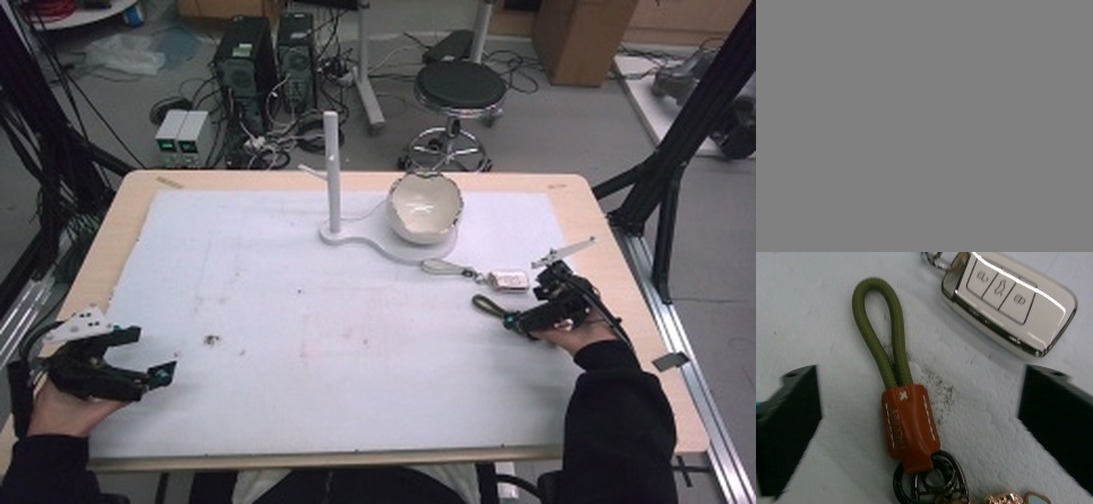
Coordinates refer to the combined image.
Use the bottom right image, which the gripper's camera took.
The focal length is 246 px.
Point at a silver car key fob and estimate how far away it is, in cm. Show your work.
Position in the image: (1009, 297)
Edge pixels: (950, 268), (1061, 333)
Size in the image = √((1061 - 950)² + (333 - 268)²) = 129 px
Physical size ≈ 6.4 cm
Distance from the camera = focal length · physical size / size in the image = 246 · 6.4 / 129 = 12.2 cm
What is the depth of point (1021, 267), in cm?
12.6
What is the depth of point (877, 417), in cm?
12.9
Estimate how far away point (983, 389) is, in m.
0.13
